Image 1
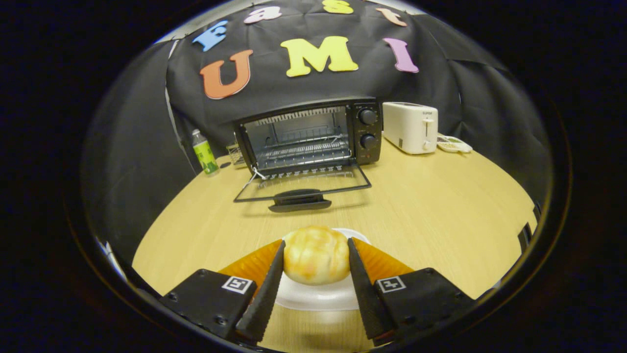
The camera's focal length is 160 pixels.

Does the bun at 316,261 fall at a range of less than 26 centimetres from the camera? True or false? True.
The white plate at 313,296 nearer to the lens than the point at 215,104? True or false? True.
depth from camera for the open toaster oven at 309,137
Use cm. 55.3
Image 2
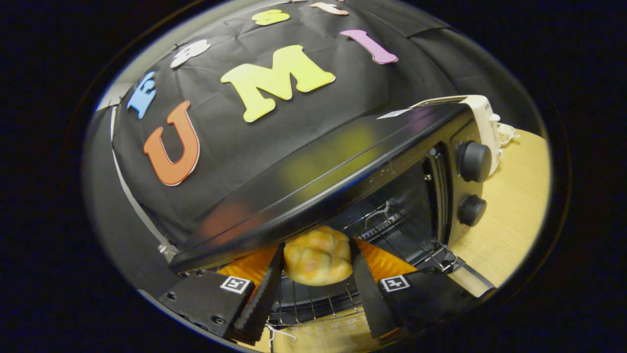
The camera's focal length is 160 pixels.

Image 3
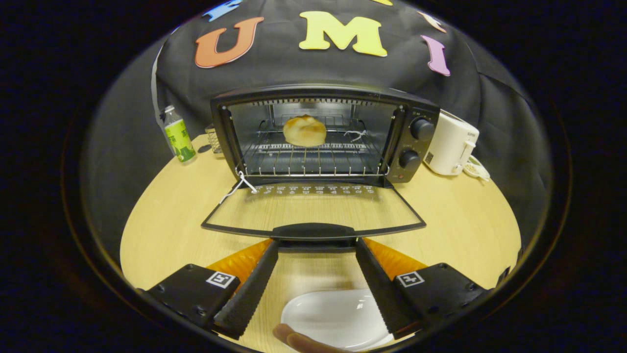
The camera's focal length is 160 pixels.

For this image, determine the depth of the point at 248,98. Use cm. 16.0
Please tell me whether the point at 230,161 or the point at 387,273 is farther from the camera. point at 230,161
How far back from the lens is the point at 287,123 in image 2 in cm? 44.5
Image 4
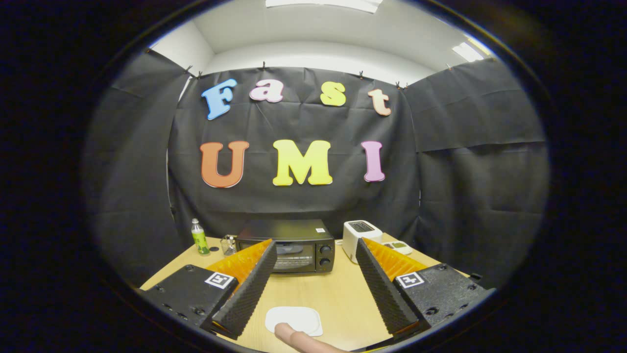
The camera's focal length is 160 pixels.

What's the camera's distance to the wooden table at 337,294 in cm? 39.7
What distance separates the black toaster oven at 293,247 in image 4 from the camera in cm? 47.9
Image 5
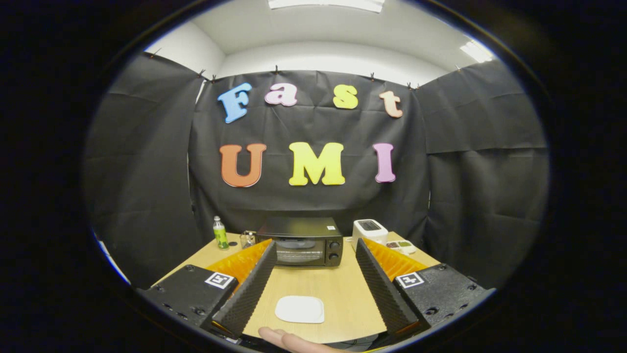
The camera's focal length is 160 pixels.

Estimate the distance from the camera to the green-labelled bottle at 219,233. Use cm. 64.6
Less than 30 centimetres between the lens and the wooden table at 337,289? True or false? False.
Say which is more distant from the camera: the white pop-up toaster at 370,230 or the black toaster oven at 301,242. white pop-up toaster
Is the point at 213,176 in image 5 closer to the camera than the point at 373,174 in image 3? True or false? False.
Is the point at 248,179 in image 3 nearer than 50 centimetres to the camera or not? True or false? True.
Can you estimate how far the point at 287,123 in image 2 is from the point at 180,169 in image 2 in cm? 43.5
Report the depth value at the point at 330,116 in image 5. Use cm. 104.7
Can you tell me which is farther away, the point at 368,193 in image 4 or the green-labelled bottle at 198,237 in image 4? point at 368,193 in image 4
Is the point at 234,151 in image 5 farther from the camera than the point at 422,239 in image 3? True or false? True.
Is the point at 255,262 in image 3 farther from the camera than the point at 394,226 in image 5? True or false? False.
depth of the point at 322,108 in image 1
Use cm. 30.2
